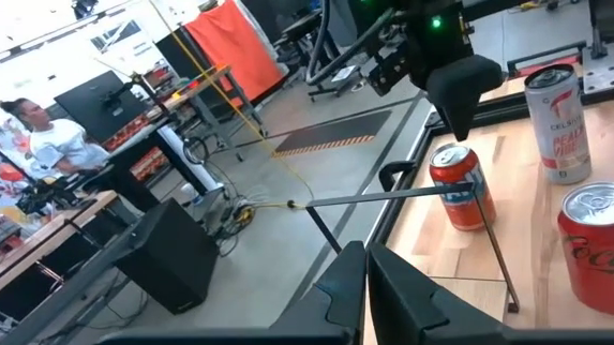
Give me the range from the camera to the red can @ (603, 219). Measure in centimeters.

27.9 centimeters.

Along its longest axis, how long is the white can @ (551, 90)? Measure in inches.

6.3 inches.

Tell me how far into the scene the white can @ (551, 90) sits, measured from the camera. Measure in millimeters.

412 millimeters.

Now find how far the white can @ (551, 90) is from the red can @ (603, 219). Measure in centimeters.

20.1 centimeters.

